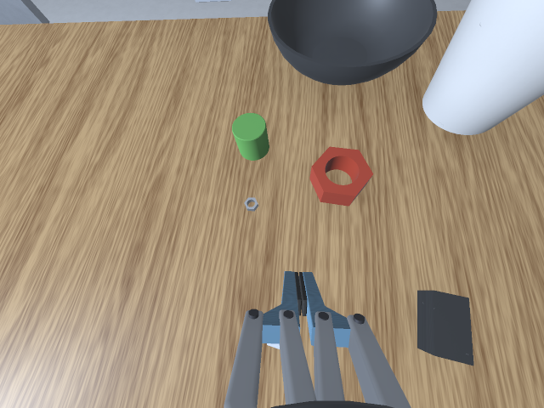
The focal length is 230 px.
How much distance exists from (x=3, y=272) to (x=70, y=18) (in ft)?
8.51

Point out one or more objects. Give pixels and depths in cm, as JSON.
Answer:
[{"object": "bowl", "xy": [349, 36], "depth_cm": 24.0}, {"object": "cup", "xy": [489, 66], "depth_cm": 13.9}, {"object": "nut", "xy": [345, 164], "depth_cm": 17.8}, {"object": "cylinder", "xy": [251, 136], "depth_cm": 17.3}, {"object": "block", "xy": [444, 325], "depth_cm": 12.7}]

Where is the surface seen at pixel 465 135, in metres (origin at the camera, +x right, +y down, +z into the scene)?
(0.163, -0.058, 0.191)

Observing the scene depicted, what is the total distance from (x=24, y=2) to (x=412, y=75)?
269.7 cm

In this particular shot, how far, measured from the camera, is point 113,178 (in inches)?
8.04

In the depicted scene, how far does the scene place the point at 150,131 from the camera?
8.68 inches

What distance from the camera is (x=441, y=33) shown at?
0.24 meters

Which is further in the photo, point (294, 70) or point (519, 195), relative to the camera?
point (294, 70)

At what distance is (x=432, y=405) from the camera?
13.0cm

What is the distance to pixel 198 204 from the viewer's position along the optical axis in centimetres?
18.8

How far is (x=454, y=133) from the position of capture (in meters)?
0.19

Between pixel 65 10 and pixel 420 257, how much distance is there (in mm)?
2909

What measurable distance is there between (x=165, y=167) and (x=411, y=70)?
9.97 inches

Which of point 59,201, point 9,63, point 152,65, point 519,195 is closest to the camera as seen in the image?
point 519,195

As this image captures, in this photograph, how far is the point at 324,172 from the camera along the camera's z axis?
166 mm

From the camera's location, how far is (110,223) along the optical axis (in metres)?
0.19

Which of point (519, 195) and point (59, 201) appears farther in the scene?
point (59, 201)

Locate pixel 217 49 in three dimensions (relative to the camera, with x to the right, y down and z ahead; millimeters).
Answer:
(-62, -175, 256)
